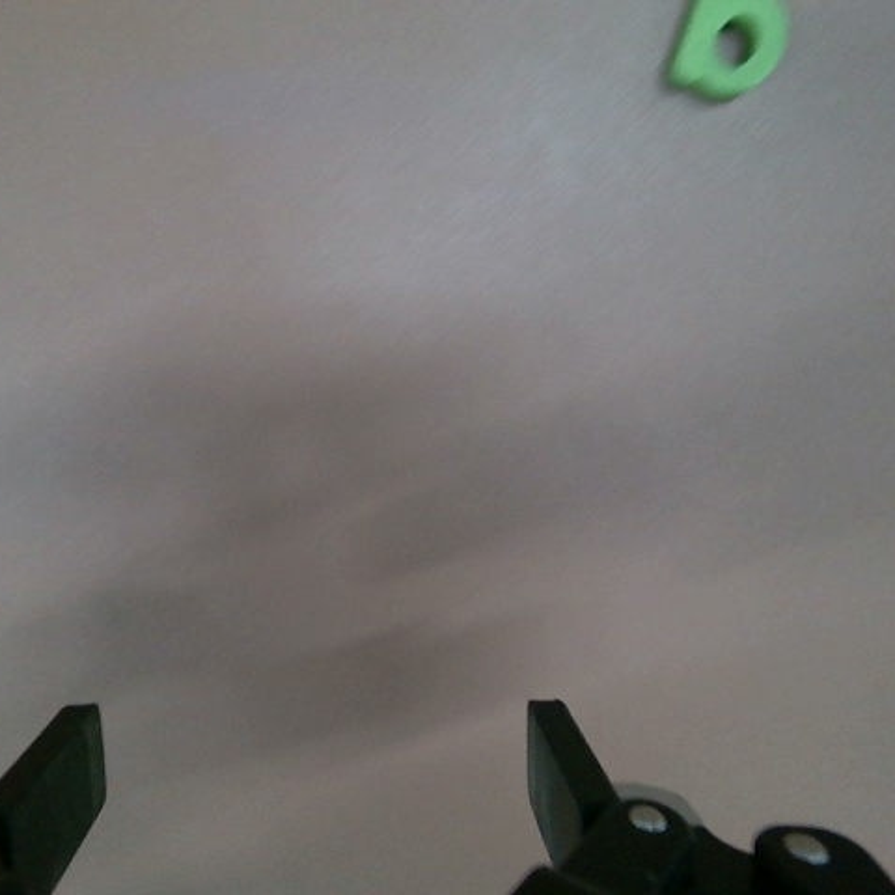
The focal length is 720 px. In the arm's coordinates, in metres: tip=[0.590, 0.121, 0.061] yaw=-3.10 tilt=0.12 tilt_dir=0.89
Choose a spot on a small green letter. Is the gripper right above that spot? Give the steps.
Small green letter: pixel (715, 82)
Spot straight below the gripper: (344, 595)
Gap right in the image ≈ 0.102 m
Gap up in the image ≈ 0.148 m
Image right, in the arm's axes = (cos(yaw), sin(yaw)) = (cos(-3.10), sin(-3.10)) = (-0.999, -0.042)
Image up, in the arm's axes = (-sin(yaw), cos(yaw)) = (0.042, -0.999)
Move = gap right × image right + gap up × image up = 0.102 × (-0.999, -0.042) + 0.148 × (0.042, -0.999) = (-0.096, -0.152) m
Target = tip + move = (0.590, 0.121) + (-0.096, -0.152) = (0.494, -0.031) m
Distance to move = √((-0.096)² + (-0.152)²) = 0.180 m
Lined up (within 0.02 m)? 0.180 ≥ 0.02, so no
